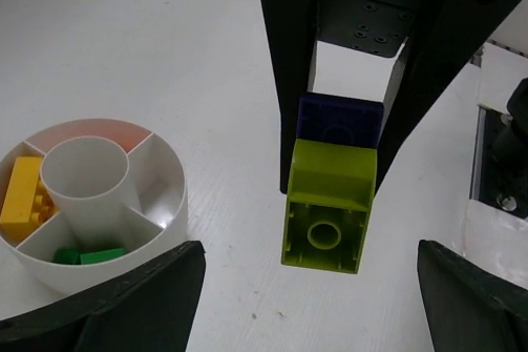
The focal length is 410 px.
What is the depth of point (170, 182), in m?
0.41
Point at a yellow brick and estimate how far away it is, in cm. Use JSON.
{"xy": [28, 206], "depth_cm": 31.6}
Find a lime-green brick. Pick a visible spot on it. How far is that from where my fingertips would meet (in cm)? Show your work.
Where the fingertips would meet: at (308, 249), depth ~ 14.9 cm
Lime-green brick: at (332, 178), depth ~ 14.7 cm
Forward = object depth - fingertip depth = 14.7 - 14.9 = -0.2 cm
Right of the fingertips ~ 0.9 cm
Down from the fingertips ~ -2.6 cm
Straight-line distance = sqrt(forward**2 + right**2 + down**2) = sqrt((-0.2)**2 + 0.9**2 + (-2.6)**2) = 2.8 cm
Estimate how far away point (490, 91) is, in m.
0.70
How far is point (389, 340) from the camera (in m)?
0.42
